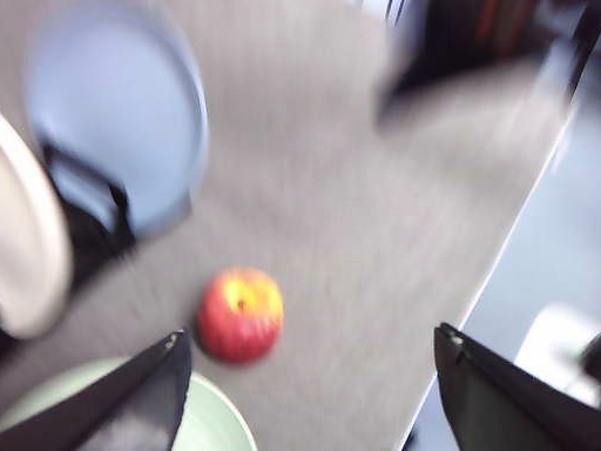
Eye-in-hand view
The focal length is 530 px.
Query: Tell me the distance between the camera and the spot at pixel (574,219).
Result: The estimated depth of the spot at pixel (574,219) from the camera is 171 cm.
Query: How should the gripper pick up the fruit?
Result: Close the fingers gently around its sides so that it doesn't bruise or roll away.
Query: Quick one: depth of the spot at pixel (589,255)?
Result: From the lens, the spot at pixel (589,255) is about 162 cm away.
Query: Check if the apple seen at (242,315) is closer to camera than the spot at pixel (409,132).
Result: yes
Query: What distance is the spot at pixel (274,109) from the camera at?
Result: The distance from the camera to the spot at pixel (274,109) is 68 cm.
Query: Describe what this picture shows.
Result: A blurry, tilted view from a gripper shows a red and yellow apple on a grey surface, with pale rounded dishes or similar items to the left and dark gripper fingers at the bottom.
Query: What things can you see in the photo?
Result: A red and yellow fruit, a pale green round item, a blue round item, a cream round item, a grey surface, some blurry dark items and two dark gripper fingers.
